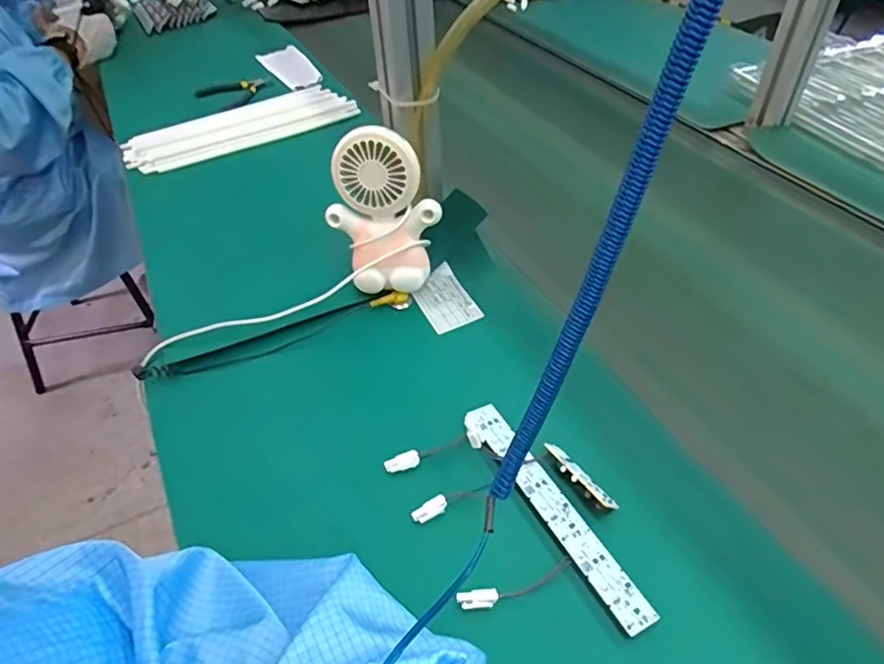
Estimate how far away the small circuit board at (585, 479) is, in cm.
42.1
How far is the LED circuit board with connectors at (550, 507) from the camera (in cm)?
40.0
